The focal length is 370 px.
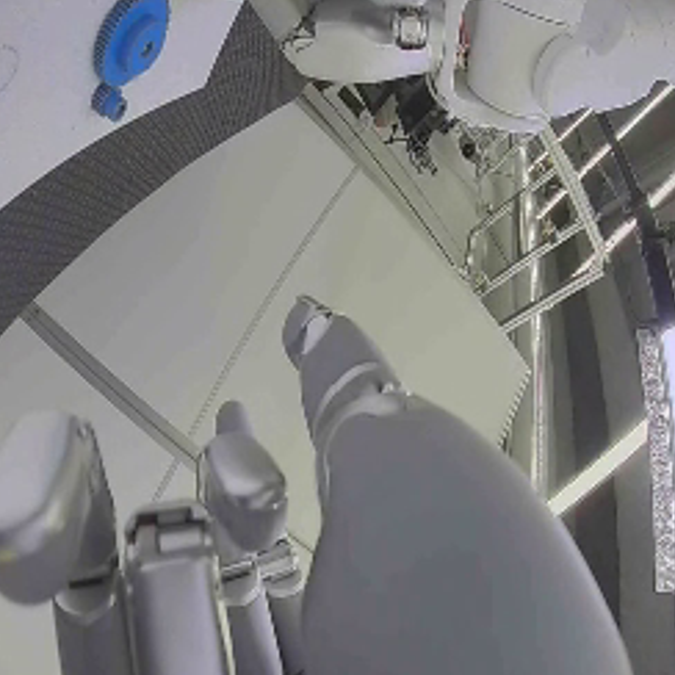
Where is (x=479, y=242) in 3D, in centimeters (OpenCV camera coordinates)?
(114.1, -66.2, 296.6)

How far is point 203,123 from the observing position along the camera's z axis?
0.454m

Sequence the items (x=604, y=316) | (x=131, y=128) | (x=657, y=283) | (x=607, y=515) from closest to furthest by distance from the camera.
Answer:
(x=131, y=128)
(x=657, y=283)
(x=607, y=515)
(x=604, y=316)

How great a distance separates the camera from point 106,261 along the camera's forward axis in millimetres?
917

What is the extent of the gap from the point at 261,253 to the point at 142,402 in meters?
0.503

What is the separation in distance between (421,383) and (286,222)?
0.636 metres

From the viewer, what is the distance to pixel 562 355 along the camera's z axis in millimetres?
2847

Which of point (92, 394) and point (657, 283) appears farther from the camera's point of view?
point (92, 394)

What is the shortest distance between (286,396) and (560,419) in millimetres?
2350

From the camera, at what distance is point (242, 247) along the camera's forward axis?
3.734 feet

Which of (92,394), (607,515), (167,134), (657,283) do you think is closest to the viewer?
(167,134)

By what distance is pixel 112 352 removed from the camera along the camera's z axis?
2.904 ft

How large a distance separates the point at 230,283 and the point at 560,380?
8.873 feet

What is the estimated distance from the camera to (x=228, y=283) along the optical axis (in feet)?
3.619

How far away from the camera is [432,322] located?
4.499 feet

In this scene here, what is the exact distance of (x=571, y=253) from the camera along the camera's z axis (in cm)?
303.6

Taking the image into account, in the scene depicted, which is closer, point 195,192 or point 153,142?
point 153,142

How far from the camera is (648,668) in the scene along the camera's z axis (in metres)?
1.212

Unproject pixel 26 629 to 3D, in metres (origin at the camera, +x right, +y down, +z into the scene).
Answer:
(-0.936, 0.605, 0.728)

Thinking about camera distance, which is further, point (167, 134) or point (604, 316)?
point (604, 316)

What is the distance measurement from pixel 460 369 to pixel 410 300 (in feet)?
0.955

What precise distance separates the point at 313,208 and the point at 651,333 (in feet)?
3.317

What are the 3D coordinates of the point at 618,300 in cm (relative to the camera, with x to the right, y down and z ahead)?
(222.5, -37.0, 255.8)
